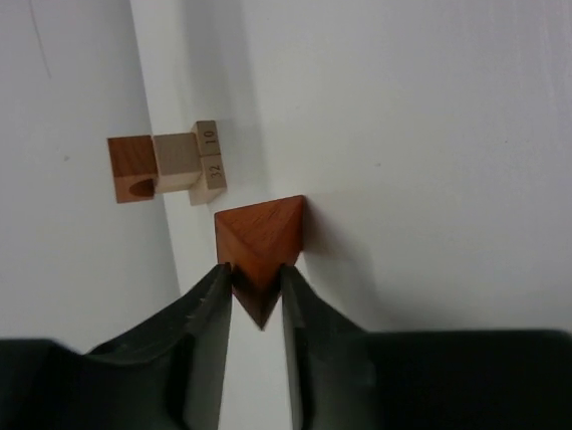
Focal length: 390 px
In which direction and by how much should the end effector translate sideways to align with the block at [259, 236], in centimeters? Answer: Right: 0.2 cm
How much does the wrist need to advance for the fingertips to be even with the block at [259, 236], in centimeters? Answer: 0.7 cm
